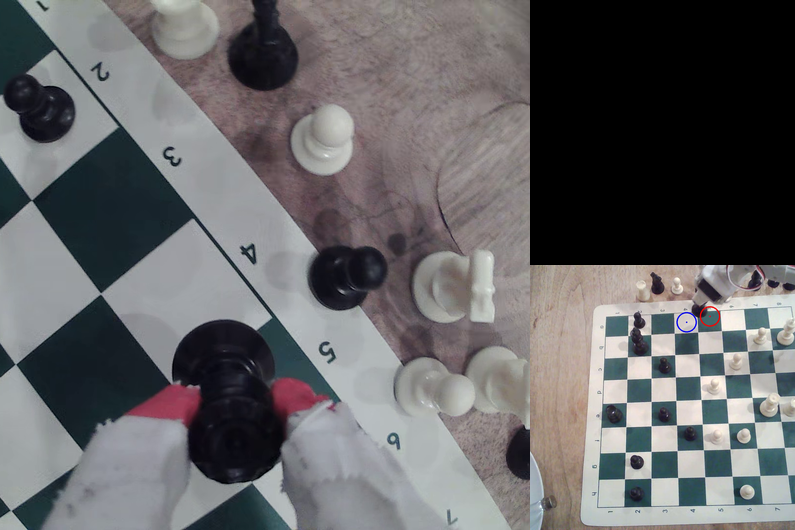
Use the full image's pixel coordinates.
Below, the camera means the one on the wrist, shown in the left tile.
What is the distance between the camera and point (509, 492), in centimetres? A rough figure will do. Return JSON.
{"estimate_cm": 18}
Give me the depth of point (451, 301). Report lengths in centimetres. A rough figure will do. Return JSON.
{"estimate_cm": 17}
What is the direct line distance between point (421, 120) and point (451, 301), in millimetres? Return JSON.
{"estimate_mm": 61}
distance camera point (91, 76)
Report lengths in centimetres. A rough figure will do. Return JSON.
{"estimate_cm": 18}
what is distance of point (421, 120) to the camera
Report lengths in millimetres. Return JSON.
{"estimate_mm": 186}
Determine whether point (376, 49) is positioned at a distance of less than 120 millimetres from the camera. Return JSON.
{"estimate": false}
